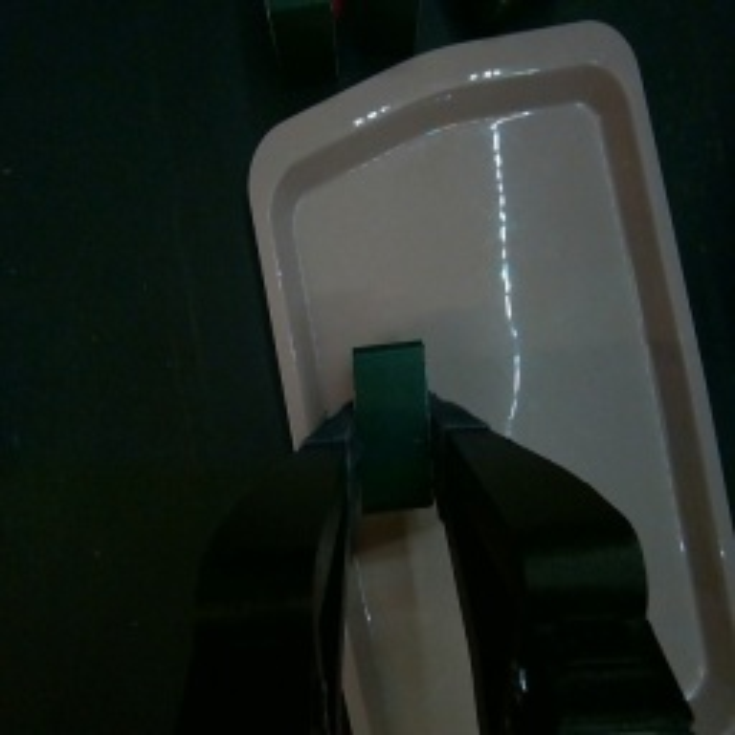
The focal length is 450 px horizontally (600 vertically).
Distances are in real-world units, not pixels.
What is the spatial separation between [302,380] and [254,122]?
0.076 metres

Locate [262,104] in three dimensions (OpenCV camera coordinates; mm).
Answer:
(-40, -73, 167)

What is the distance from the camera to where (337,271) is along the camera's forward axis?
0.539 ft

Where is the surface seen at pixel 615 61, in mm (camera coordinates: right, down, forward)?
(91, -84, 164)

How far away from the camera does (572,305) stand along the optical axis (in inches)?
6.52

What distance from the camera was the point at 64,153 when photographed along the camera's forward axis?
6.46 inches

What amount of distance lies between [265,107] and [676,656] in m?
0.212

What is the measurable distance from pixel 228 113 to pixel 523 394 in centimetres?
13.4

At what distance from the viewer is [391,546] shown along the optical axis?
0.521 feet

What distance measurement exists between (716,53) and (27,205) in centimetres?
26.2

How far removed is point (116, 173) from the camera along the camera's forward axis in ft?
0.538

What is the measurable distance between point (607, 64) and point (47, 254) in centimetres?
21.1

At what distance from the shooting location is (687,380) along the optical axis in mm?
160

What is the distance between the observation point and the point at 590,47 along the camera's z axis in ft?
0.537

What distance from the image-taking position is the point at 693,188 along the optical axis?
168mm

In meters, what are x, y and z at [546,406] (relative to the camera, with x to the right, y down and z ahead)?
(0.064, 0.011, 0.163)

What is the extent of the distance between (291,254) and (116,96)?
8.0 cm

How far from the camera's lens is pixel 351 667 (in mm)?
152
